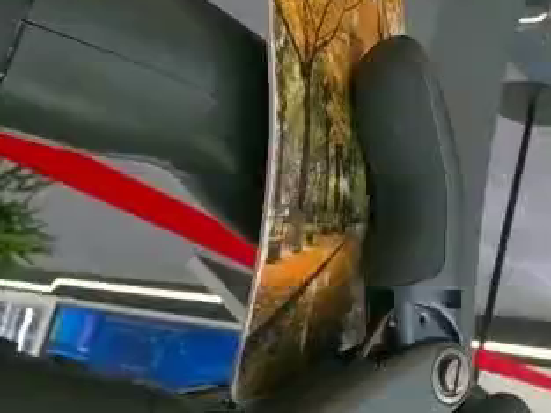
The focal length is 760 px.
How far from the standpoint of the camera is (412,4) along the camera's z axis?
1142 millimetres

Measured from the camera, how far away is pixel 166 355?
25.082 feet

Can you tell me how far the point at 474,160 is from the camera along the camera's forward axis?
3.710ft

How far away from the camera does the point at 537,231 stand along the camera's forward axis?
11.154 feet

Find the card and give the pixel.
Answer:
(323,92)

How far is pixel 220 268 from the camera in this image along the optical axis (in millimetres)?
1053

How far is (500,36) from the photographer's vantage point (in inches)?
46.38

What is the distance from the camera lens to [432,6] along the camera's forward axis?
110.6 centimetres

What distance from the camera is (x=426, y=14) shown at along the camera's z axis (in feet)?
3.637
